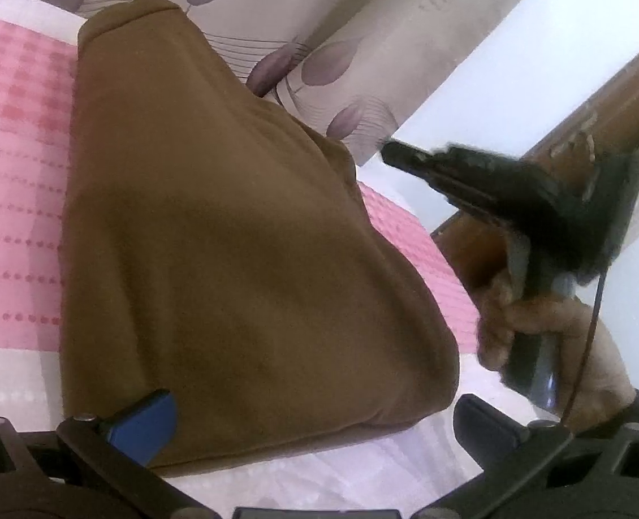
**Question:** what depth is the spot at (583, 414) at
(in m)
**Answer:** 0.238

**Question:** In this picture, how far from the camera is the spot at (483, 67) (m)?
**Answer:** 0.639

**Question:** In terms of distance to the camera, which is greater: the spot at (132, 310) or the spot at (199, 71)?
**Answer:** spot at (199, 71)

